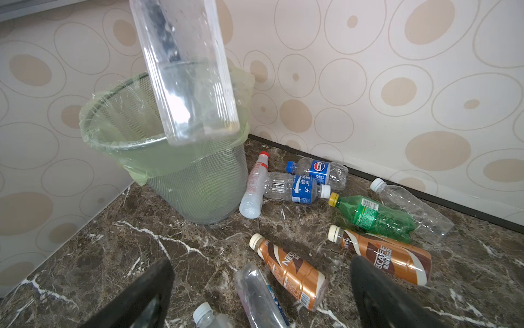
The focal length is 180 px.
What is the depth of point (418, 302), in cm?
32.3
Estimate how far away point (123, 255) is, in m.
0.445
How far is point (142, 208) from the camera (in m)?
0.524
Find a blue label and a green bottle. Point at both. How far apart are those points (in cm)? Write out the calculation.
Blue label: at (303, 181), depth: about 43.6 cm
Green bottle: at (381, 220), depth: about 36.8 cm
Offset across the image: about 15.6 cm
Depth offset = 43.6 - 36.8 = 6.8 cm
Straight-line distance = sqrt(offset across the image^2 + depth offset^2) = sqrt(15.6^2 + 6.8^2) = 17.0 cm
